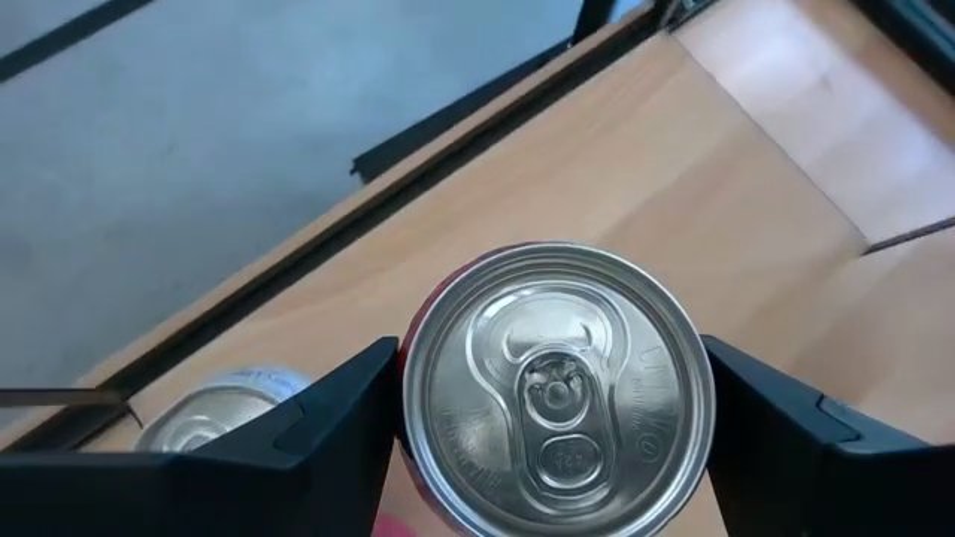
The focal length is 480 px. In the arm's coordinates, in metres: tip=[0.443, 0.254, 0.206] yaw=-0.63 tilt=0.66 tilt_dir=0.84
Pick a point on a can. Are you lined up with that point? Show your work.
Can: at (558, 396)
Where the gripper would land if lowered vertically: (526, 357)
Gap right in the picture ~ 0.002 m
Gap up in the picture ~ -0.010 m
Picture right, in the arm's axes = (cos(yaw), sin(yaw)) = (cos(-0.63), sin(-0.63)) = (0.808, -0.589)
Picture up, in the arm's axes = (-sin(yaw), cos(yaw)) = (0.589, 0.808)
Move = gap right * picture right + gap up * picture up = 0.002 * (0.808, -0.589) + (-0.010) * (0.589, 0.808) = (-0.004, -0.009) m
Goal = tip + move = (0.443, 0.254) + (-0.004, -0.009) = (0.439, 0.245) m
Distance to move = sqrt((-0.004)**2 + (-0.009)**2) = 0.010 m
Lined up (within 0.02 m)? 0.010 < 0.02, so yes
